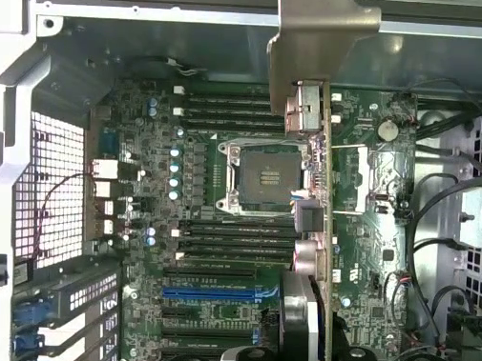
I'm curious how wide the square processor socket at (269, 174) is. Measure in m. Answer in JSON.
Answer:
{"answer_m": 0.060}
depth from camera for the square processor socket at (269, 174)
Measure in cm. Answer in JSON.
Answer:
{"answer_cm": 36.5}
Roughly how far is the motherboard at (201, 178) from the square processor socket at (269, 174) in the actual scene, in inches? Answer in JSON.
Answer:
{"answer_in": 2.6}
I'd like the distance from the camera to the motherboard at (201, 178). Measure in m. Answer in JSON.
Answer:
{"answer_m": 0.361}
